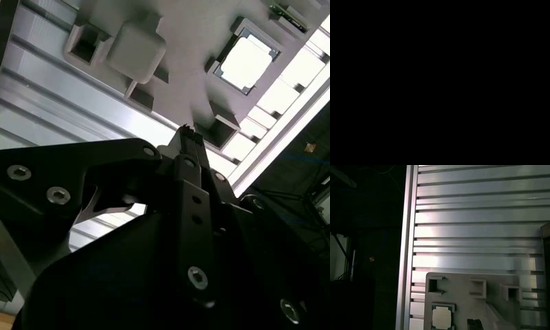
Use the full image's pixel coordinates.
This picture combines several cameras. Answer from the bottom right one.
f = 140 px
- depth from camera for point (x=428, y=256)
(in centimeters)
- 34.2 cm from the camera.
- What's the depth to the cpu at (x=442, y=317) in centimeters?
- 31.6 cm or so.
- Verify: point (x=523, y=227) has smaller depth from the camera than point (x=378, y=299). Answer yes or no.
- Yes
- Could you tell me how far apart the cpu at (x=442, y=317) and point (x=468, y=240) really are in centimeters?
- About 19.2 cm.
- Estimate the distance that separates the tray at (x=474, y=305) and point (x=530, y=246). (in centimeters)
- About 19.7 cm.
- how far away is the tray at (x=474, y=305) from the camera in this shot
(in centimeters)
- Roughly 32.7 cm.
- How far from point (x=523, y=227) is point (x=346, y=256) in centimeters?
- approx 139.9 cm
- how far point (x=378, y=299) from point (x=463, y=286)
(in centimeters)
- Approximately 120.6 cm.
